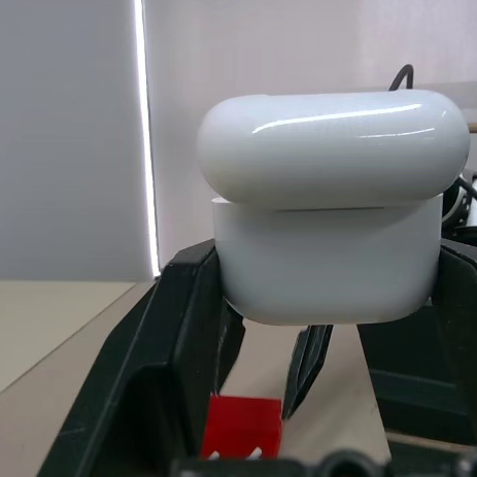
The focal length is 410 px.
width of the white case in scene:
0.05 metres
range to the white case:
0.08 metres
